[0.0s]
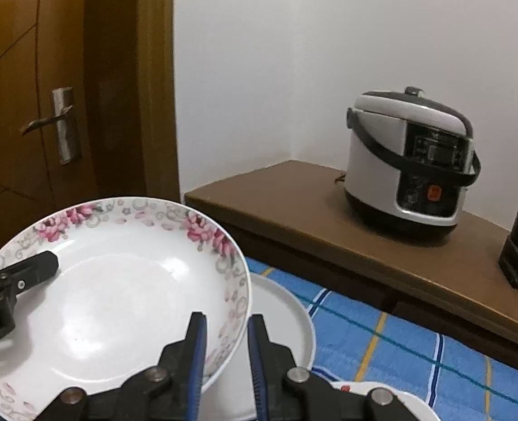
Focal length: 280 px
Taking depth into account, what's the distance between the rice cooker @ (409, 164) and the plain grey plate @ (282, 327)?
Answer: approximately 257mm
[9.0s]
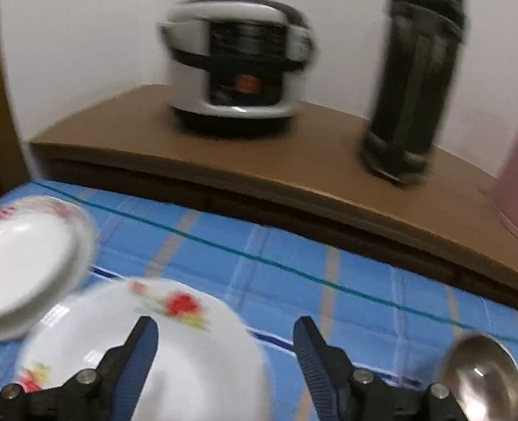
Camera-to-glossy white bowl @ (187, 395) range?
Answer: approximately 152mm
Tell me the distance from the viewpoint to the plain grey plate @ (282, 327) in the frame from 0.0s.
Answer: approximately 266mm
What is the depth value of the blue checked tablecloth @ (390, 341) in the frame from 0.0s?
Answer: approximately 248mm
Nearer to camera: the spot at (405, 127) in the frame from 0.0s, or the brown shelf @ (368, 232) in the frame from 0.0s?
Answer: the spot at (405, 127) in the frame from 0.0s
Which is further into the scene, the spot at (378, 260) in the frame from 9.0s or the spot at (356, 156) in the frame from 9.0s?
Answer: the spot at (356, 156) in the frame from 9.0s
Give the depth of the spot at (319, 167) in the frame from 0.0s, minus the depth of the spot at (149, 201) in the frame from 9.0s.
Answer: 404mm
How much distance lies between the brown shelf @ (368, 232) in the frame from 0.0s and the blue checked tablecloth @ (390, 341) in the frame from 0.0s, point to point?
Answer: approximately 174mm
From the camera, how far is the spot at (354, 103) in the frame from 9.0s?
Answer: approximately 599mm
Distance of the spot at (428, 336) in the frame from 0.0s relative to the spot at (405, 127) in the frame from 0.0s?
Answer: approximately 255mm
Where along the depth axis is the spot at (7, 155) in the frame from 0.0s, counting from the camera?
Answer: approximately 343mm
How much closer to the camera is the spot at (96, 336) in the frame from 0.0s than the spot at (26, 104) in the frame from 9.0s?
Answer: 213mm
